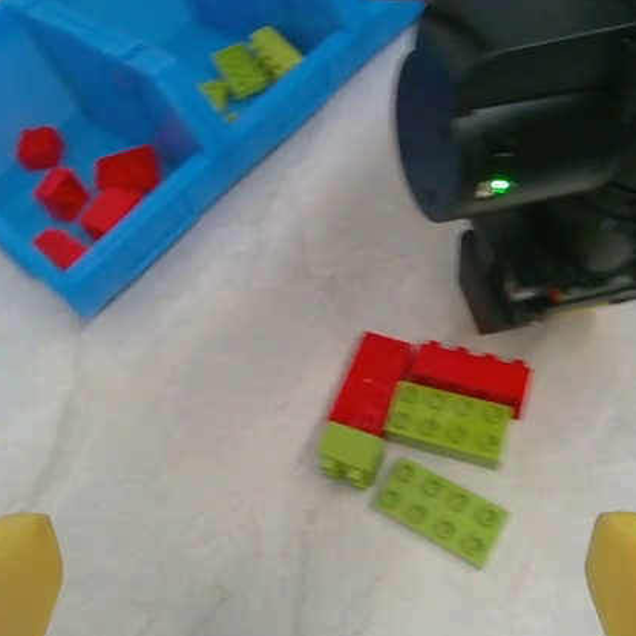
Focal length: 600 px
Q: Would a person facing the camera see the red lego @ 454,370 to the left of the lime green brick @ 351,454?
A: Yes
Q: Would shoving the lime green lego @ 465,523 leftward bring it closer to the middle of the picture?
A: Yes
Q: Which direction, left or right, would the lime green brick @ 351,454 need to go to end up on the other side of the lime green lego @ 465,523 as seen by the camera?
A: Right
